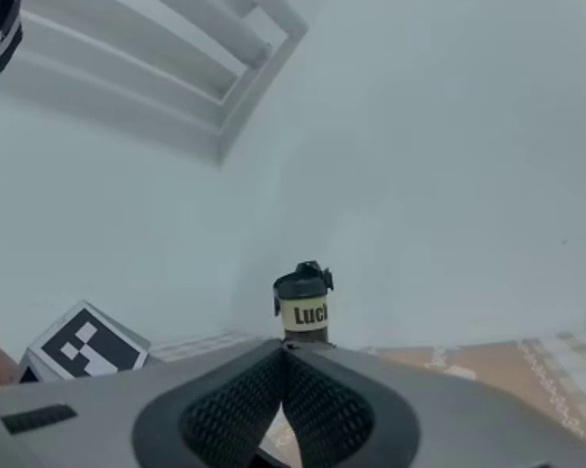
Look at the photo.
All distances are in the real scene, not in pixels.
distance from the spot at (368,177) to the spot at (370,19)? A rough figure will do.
It's about 59 centimetres.

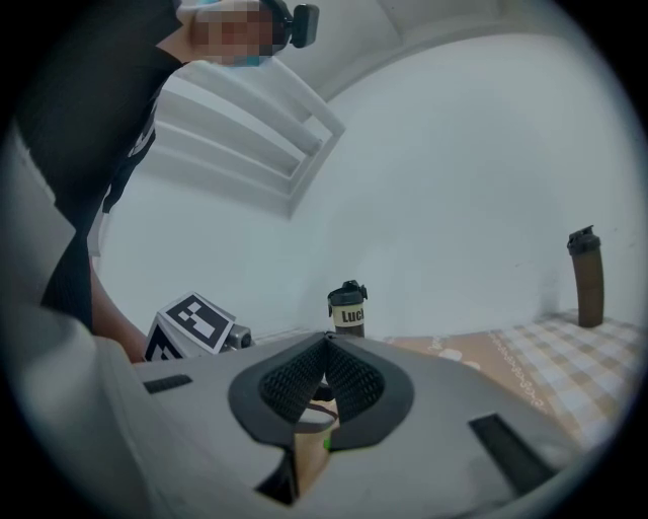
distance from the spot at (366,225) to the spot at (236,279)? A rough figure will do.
It's about 66 centimetres.

